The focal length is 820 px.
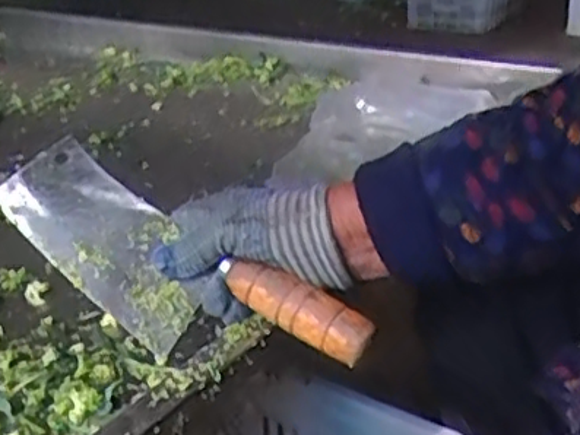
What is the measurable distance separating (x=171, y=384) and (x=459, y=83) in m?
0.693

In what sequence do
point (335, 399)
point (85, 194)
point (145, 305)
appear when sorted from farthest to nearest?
point (335, 399) > point (85, 194) > point (145, 305)

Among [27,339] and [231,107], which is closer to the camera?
[27,339]

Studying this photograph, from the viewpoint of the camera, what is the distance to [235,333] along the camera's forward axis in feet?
1.566

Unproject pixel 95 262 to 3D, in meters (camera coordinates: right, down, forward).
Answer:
(-0.123, 0.028, 0.515)

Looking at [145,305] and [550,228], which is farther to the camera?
[145,305]

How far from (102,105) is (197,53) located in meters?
0.250

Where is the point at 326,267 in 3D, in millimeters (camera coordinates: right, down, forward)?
(21, 29, 475)

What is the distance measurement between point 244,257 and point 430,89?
599mm

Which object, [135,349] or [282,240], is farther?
[135,349]

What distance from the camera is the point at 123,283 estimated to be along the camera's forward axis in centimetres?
50.5

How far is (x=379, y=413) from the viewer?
687 millimetres

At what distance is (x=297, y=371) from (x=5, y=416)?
273mm

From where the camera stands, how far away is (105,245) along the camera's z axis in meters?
0.523

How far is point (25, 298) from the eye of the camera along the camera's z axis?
2.111ft

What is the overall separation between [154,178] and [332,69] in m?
0.417

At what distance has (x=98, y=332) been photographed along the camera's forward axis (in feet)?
1.903

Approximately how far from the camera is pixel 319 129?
88.9 centimetres

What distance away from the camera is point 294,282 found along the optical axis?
0.477 metres

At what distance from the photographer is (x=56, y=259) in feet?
1.714

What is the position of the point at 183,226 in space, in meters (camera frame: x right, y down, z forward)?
(-0.068, 0.006, 0.516)

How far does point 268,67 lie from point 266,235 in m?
0.768

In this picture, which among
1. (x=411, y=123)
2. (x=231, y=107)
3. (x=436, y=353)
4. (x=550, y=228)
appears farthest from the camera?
(x=231, y=107)
